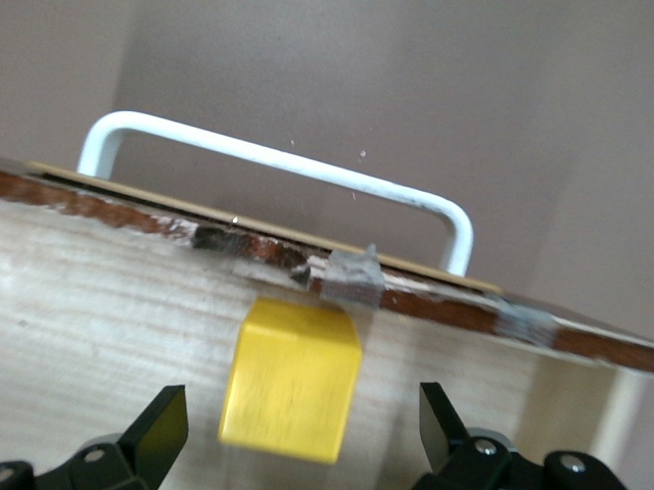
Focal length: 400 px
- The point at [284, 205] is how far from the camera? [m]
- 0.307 m.
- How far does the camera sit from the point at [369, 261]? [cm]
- 13.6 cm.
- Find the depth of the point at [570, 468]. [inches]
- 3.7 in.
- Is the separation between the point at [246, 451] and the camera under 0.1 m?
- Nope.
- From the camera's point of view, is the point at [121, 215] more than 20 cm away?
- Nope.
